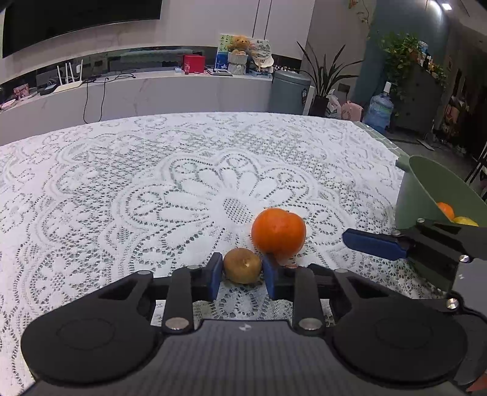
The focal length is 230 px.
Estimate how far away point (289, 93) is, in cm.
133.1
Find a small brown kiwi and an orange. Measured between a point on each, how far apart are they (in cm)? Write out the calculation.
Small brown kiwi: at (242, 266), depth ~ 14.6 cm
Orange: at (278, 233), depth ~ 16.5 cm
Offset across the image ~ 3.2 cm
Depth offset = 16.5 - 14.6 = 1.9 cm
Total distance = sqrt(offset across the image**2 + depth offset**2) = sqrt(3.2**2 + 1.9**2) = 3.7 cm
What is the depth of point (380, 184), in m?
0.324
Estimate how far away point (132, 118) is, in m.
0.374
